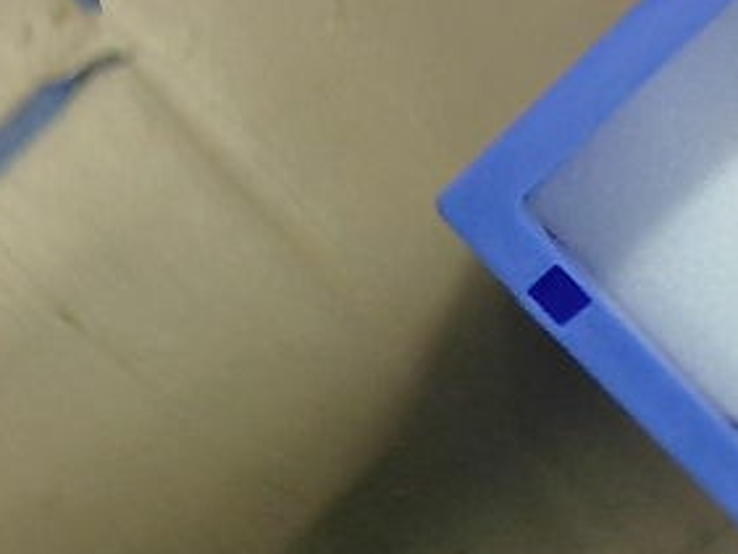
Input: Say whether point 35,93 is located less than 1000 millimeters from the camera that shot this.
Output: Yes.
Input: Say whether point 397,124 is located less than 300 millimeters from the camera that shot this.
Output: No.
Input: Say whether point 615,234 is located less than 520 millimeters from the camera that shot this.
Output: Yes.
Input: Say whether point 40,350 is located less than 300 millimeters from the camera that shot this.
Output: No.
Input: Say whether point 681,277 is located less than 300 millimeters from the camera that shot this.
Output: No.
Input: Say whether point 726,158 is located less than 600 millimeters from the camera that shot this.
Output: Yes.
